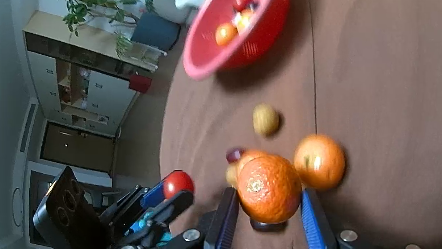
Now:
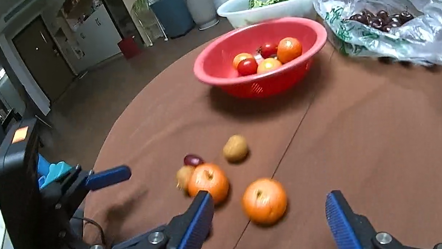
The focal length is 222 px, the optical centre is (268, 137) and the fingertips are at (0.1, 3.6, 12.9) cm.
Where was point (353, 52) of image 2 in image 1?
out of view
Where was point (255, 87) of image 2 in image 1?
[248, 48]
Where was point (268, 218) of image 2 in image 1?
[329, 179]
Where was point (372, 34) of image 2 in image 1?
out of view
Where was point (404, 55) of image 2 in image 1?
out of view
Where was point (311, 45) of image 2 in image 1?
out of view
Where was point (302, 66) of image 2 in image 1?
out of view
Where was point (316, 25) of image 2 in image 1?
out of view
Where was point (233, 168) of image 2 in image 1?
[274, 140]
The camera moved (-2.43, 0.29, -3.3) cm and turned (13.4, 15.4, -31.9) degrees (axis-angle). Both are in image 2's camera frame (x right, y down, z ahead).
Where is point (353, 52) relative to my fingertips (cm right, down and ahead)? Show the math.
Match in image 1: out of view, so can't triangulate
Depth ~ 29.7 cm
Right of the camera ~ 12.6 cm
Down from the camera ~ -12.7 cm
Offset = (right, down, depth) - fingertips = (12.6, -12.7, 29.7) - (0.1, 3.6, 12.9) = (12.5, -16.3, 16.8) cm
If I closed now, would that point be between the fingertips? no
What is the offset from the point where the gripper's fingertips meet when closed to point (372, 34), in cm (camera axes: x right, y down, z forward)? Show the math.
Match in image 1: out of view, so can't triangulate
Depth ~ 24.6 cm
Right of the camera ~ 13.6 cm
Down from the camera ~ -13.4 cm
Offset = (right, down, depth) - fingertips = (13.6, -13.4, 24.6) - (0.1, 3.6, 12.9) = (13.5, -17.0, 11.7) cm
If I closed now, would that point be between the fingertips? no
